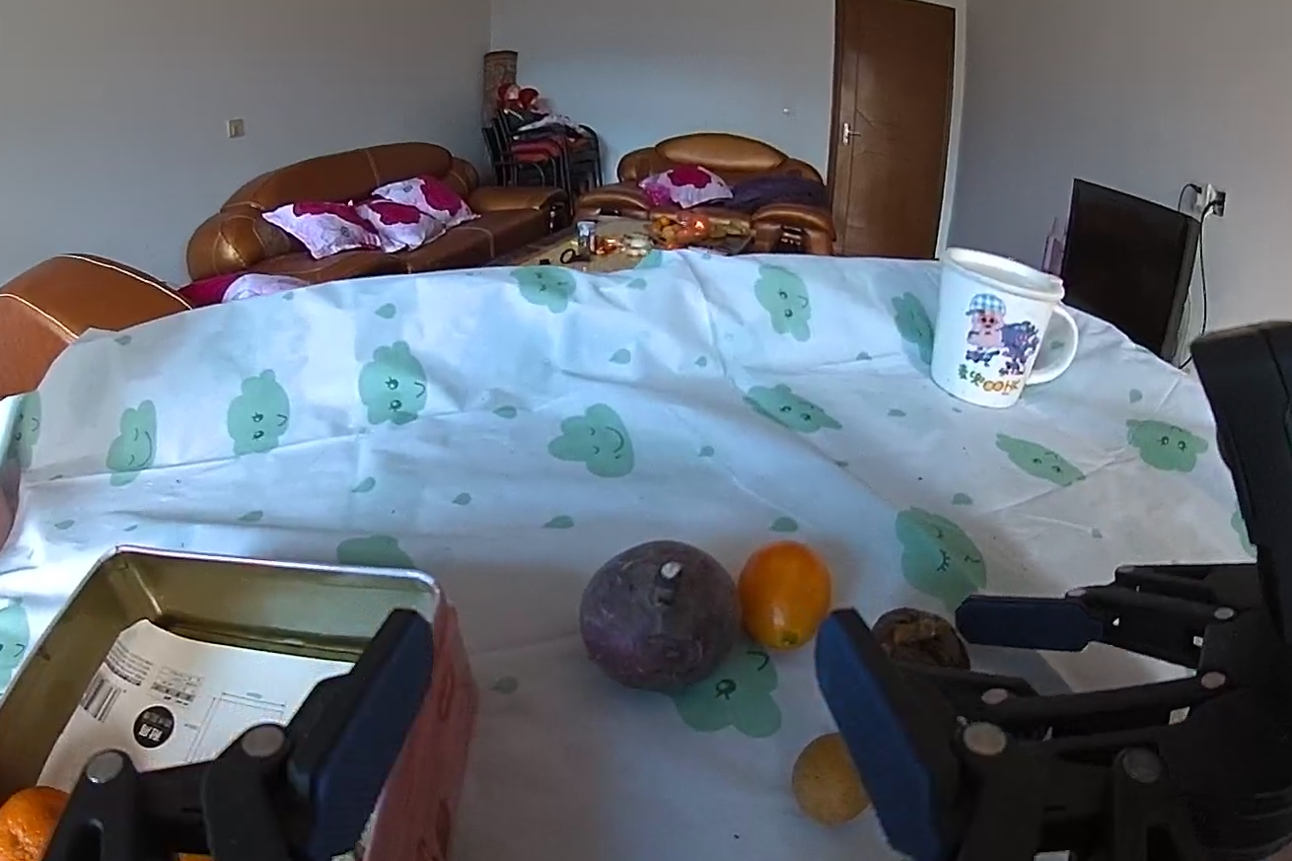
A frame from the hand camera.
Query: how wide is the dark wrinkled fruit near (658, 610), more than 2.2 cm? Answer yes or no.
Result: Yes.
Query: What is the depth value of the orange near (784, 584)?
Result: 19.6 cm.
